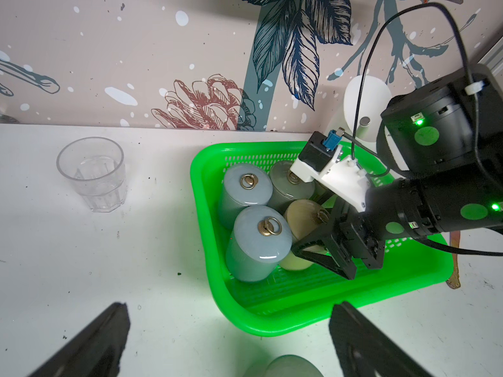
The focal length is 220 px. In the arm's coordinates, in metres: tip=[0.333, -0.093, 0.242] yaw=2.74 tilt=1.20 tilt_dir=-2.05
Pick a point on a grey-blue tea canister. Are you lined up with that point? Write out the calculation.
Grey-blue tea canister: at (261, 236)
Spot straight below the gripper: (193, 361)
Error right in the image ~ 0.061 m
Error up in the image ~ 0.104 m
Image right, in the arm's axes = (cos(yaw), sin(yaw)) = (cos(2.74), sin(2.74)) = (-0.920, 0.391)
Image up, in the arm's axes = (-sin(yaw), cos(yaw)) = (-0.391, -0.920)
Move = error right * image right + error up * image up = 0.061 * (-0.920, 0.391) + 0.104 * (-0.391, -0.920) = (-0.097, -0.072) m
Target = tip + move = (0.333, -0.093) + (-0.097, -0.072) = (0.236, -0.165) m
Length of the move = sqrt((-0.097)**2 + (-0.072)**2) = 0.121 m
Lined up (within 0.02 m)? 0.121 >= 0.02, so no
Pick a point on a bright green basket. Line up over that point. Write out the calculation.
Bright green basket: at (282, 314)
Spot straight below the gripper: (193, 361)
Error right in the image ~ 0.086 m
Error up in the image ~ 0.032 m
Image right, in the arm's axes = (cos(yaw), sin(yaw)) = (cos(2.74), sin(2.74)) = (-0.920, 0.391)
Image up, in the arm's axes = (-sin(yaw), cos(yaw)) = (-0.391, -0.920)
Move = error right * image right + error up * image up = 0.086 * (-0.920, 0.391) + 0.032 * (-0.391, -0.920) = (-0.092, 0.004) m
Target = tip + move = (0.333, -0.093) + (-0.092, 0.004) = (0.241, -0.089) m
Length of the move = sqrt((-0.092)**2 + 0.004**2) = 0.092 m
Lined up already (within 0.02 m)? 0.092 >= 0.02, so no
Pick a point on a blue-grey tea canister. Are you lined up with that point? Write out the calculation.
Blue-grey tea canister: at (291, 189)
Spot straight below the gripper: (193, 361)
Error right in the image ~ 0.121 m
Error up in the image ~ 0.191 m
Image right, in the arm's axes = (cos(yaw), sin(yaw)) = (cos(2.74), sin(2.74)) = (-0.920, 0.391)
Image up, in the arm's axes = (-sin(yaw), cos(yaw)) = (-0.391, -0.920)
Move = error right * image right + error up * image up = 0.121 * (-0.920, 0.391) + 0.191 * (-0.391, -0.920) = (-0.186, -0.128) m
Target = tip + move = (0.333, -0.093) + (-0.186, -0.128) = (0.147, -0.221) m
Length of the move = sqrt((-0.186)**2 + (-0.128)**2) = 0.226 m
Lined up (within 0.02 m)? 0.226 >= 0.02, so no
